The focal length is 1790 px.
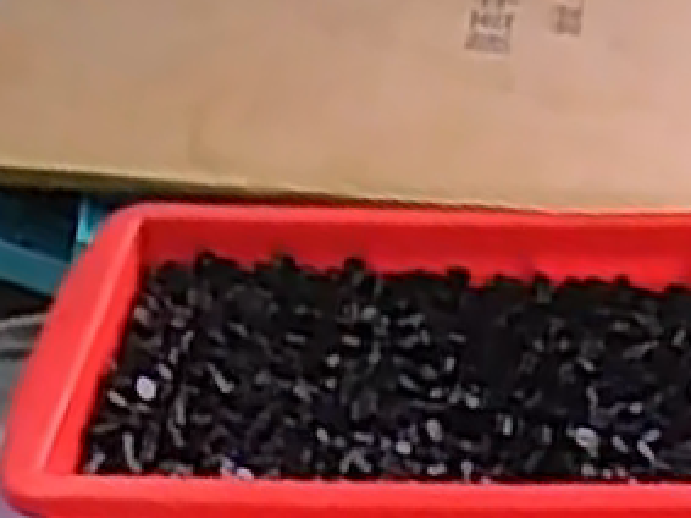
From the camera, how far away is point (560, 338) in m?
0.491

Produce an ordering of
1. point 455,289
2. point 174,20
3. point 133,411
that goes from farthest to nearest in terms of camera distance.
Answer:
point 174,20, point 455,289, point 133,411

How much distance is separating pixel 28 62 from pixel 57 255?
8.3cm

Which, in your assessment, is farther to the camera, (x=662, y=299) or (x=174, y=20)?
(x=174, y=20)

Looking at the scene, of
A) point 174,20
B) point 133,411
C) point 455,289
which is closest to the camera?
point 133,411

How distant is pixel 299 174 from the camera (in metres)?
0.536

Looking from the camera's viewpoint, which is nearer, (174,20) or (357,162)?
(357,162)

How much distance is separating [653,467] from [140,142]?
19.7cm

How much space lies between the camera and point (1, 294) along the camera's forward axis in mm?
554

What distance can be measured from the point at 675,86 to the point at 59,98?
0.657 feet

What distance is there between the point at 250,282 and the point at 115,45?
0.144 meters

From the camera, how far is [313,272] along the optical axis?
513mm

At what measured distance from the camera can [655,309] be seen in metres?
0.497

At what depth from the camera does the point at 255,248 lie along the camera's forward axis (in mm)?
516

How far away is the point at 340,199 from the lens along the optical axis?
0.527 meters

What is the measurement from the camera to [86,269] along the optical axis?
1.688ft

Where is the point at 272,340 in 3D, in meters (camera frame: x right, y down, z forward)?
(-0.020, 0.022, 0.489)

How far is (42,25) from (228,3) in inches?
2.51

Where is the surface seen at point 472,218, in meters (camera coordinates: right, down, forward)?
(0.036, -0.011, 0.510)

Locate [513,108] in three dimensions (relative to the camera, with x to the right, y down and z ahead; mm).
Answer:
(54, -48, 579)

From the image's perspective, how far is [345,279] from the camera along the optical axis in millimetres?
510

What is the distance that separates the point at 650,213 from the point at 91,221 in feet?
0.546
